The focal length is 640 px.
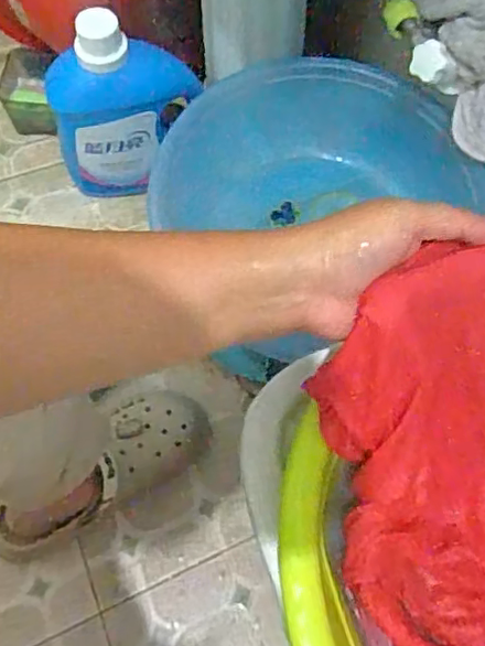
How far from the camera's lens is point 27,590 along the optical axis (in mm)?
781

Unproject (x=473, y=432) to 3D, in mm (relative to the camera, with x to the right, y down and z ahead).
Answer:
(142, 67, 393)

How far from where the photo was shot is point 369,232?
32.3 centimetres

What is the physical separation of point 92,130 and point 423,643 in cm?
65.9

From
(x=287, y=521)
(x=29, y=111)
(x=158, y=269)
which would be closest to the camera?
(x=158, y=269)

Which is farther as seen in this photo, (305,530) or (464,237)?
(305,530)

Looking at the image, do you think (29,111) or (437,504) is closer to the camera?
(437,504)

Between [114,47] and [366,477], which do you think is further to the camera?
[114,47]

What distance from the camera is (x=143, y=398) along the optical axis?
2.633ft

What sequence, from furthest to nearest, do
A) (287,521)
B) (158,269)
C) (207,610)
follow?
1. (207,610)
2. (287,521)
3. (158,269)

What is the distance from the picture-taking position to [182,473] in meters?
0.82

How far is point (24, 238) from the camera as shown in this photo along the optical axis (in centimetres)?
30.8

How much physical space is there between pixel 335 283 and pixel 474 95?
338mm

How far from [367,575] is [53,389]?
0.22 meters

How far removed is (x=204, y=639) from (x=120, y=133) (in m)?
0.61

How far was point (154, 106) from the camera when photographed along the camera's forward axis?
2.538ft

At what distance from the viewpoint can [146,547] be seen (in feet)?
2.61

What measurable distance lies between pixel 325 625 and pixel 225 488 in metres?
0.45

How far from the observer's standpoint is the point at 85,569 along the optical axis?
0.79 m

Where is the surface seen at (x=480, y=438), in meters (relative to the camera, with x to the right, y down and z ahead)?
(0.146, 0.070, 0.393)

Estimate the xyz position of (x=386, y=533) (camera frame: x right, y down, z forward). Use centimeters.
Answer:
(8.6, 12.4, 39.2)

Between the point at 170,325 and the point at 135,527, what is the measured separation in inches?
21.04

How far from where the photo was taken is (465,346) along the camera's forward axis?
37.1 cm
